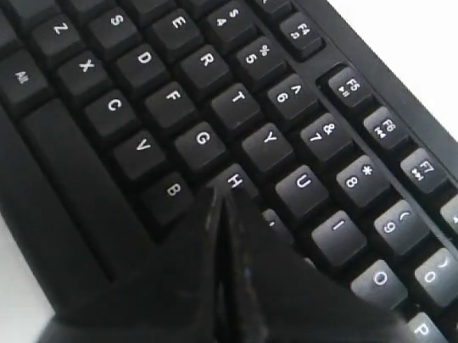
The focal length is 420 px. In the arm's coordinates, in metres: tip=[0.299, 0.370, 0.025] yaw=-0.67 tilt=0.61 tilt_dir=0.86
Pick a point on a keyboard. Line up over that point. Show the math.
Keyboard: pixel (131, 72)
Where the gripper would land: (218, 240)
Gap right in the picture ≈ -0.032 m
Gap up in the picture ≈ 0.059 m
Picture right, in the arm's axes = (cos(yaw), sin(yaw)) = (cos(-0.67), sin(-0.67)) = (0.784, -0.621)
Picture up, in the arm's axes = (-sin(yaw), cos(yaw)) = (0.621, 0.784)
Move = gap right × picture right + gap up × picture up = -0.032 × (0.784, -0.621) + 0.059 × (0.621, 0.784) = (0.012, 0.066) m
New position = tip + move = (0.299, 0.370) + (0.012, 0.066) = (0.311, 0.436) m
Distance to move = √(0.012² + 0.066²) = 0.067 m
Already lined up (within 0.02 m)? 0.067 ≥ 0.02, so no
